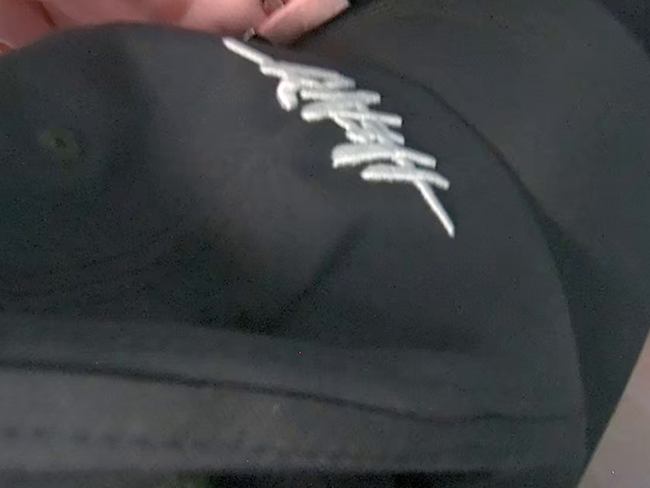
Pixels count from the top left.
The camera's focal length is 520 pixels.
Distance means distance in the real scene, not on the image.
> Measure how far point x=365, y=199 and point x=266, y=97 are from each other. Tell me briefly.
From point x=365, y=199 to point x=266, y=97 it is 0.035 m.
> how far between point x=480, y=69 and point x=392, y=56
Tell me briefly.
The distance from point x=480, y=69 to point x=392, y=56 is 0.028 m.
> which is deeper point x=365, y=199 or point x=480, y=69
Use a full sentence.
Depth comparison of point x=365, y=199 and point x=480, y=69: the farther is point x=480, y=69.
> For my depth test, please say which of point x=266, y=97 and point x=392, y=56 is the farther object. Use a full sentence.
Measured from the camera, the farther of point x=266, y=97 and point x=392, y=56 is point x=392, y=56.
> Point x=227, y=58 or point x=533, y=141, which one's closer? Use a full sentence.
Between point x=533, y=141 and point x=227, y=58, the lens is nearest to point x=227, y=58.
> Point x=183, y=107 — depth? Tell me briefly.
Point x=183, y=107 is at a depth of 0.117 m.
